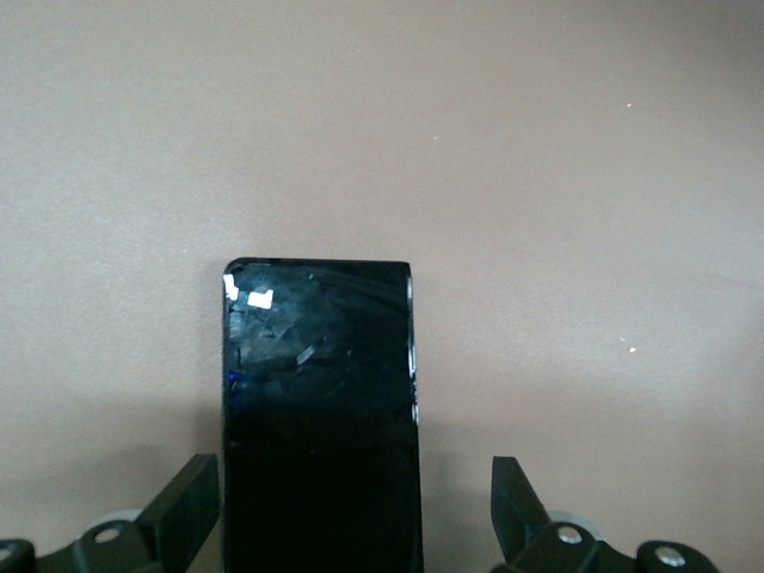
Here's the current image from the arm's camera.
The gripper, to aim squarely at the black slab phone at (321, 394), must move in the image up.
To line the gripper up with the black slab phone at (321, 394), it needs to move 0.4 in left.
